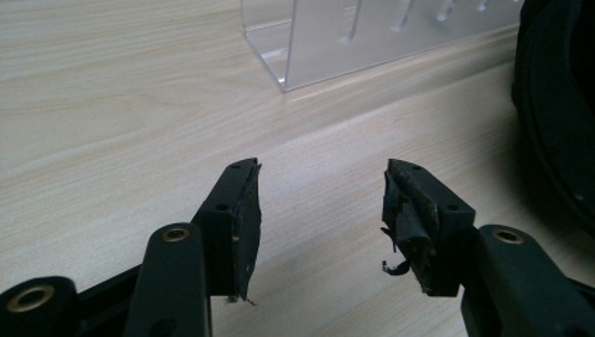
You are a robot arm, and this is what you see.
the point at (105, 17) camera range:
20.8 cm
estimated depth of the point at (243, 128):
17.1 cm
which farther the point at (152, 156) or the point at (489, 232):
the point at (152, 156)
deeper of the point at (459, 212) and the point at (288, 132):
the point at (288, 132)
